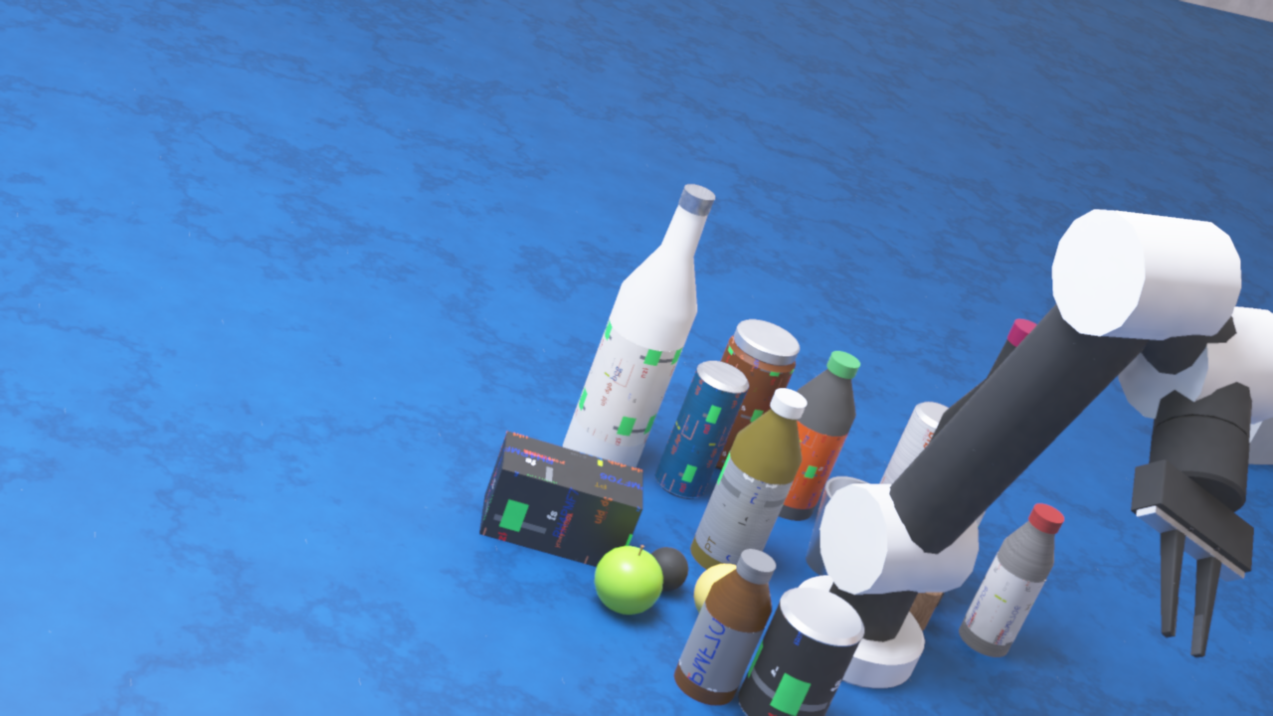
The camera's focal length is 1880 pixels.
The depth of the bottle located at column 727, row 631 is 1.55 meters.
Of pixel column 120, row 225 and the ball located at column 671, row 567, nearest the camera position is the ball located at column 671, row 567.
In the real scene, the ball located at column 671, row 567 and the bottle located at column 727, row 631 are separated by 0.15 meters, point to point.
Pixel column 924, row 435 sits 1.88 meters from the camera.
